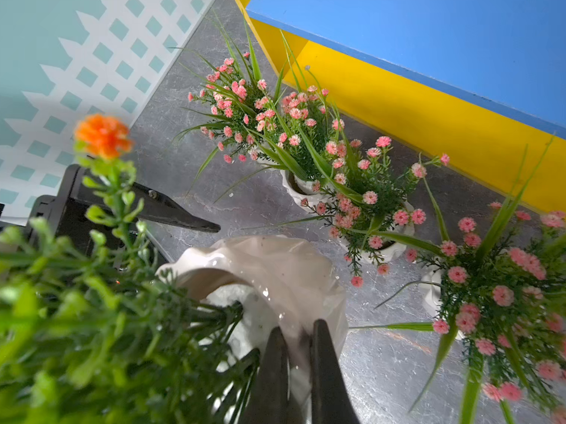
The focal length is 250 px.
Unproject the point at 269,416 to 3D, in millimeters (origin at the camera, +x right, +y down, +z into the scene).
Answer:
(-3, 46, 62)

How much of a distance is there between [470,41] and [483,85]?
0.141ft

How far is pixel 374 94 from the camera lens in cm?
37.1

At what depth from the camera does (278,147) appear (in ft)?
0.772

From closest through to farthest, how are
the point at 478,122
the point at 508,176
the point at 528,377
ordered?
the point at 528,377, the point at 508,176, the point at 478,122

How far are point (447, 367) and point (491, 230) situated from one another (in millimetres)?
191

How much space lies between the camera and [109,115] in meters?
0.620

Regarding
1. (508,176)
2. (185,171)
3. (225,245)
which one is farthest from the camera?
(185,171)

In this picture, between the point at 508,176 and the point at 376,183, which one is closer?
the point at 376,183

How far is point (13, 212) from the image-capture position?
58.2 cm

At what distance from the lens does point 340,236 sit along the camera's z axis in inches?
8.50

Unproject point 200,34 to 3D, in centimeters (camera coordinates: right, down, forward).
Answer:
(-18.9, -38.4, 57.6)

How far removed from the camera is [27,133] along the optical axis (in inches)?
20.88

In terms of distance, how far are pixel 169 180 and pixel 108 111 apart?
0.276 m

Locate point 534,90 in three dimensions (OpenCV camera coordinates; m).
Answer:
(0.195, -0.088, 0.183)

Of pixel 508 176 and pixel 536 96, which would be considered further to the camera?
pixel 508 176

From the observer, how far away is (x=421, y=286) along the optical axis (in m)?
0.306

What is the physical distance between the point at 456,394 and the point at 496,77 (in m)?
0.302

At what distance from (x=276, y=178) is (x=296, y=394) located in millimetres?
352

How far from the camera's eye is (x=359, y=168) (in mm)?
208

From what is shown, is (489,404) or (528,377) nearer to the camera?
(528,377)

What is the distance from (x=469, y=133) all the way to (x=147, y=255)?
0.380 m

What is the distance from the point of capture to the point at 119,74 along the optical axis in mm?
593
